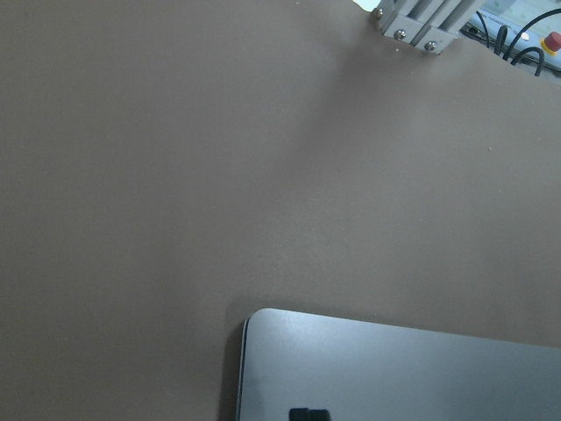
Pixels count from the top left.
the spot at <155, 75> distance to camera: 25.2 cm
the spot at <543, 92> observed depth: 42.7 cm
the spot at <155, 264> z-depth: 20.4 cm
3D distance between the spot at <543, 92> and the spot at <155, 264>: 43.3 cm
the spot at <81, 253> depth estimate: 19.3 cm
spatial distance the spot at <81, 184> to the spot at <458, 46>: 36.8 cm
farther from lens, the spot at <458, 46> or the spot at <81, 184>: The spot at <458, 46>
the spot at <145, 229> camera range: 20.9 cm
